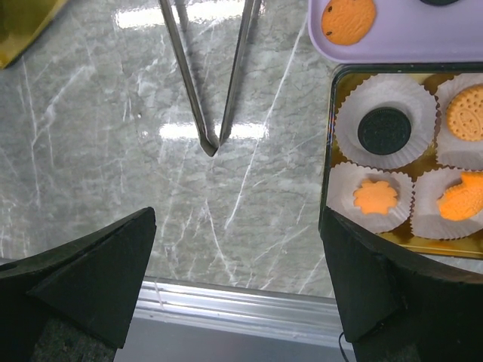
If someone blew on the purple plate at [411, 32] from the side facing away from the middle of the photo, which way would it drift in the image, right or left?
=> left
The purple plate at [411, 32] lands on which side, right or left, if the image is flipped side-to-side?
=> left
If the image were cropped to keep only x < width / 2, would the part of the tray at [433, 79] be cut out?
=> yes
